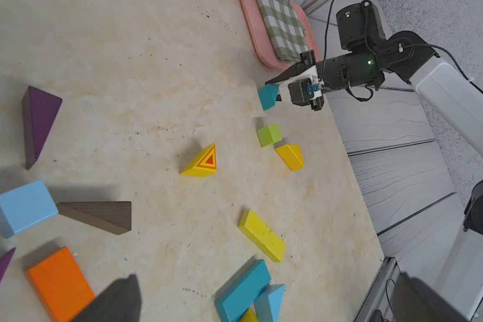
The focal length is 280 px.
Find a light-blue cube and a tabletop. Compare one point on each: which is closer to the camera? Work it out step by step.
Light-blue cube: at (23, 207), depth ≈ 21.2 cm
Tabletop: at (107, 32), depth ≈ 34.9 cm
Comparison: 21.2 < 34.9
Closer to the camera: light-blue cube
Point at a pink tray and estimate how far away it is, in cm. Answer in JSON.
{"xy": [247, 6], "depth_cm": 62.3}
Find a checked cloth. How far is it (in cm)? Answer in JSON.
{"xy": [280, 26], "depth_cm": 69.2}
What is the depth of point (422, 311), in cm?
7.9
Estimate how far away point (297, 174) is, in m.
0.565
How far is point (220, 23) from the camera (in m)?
0.540
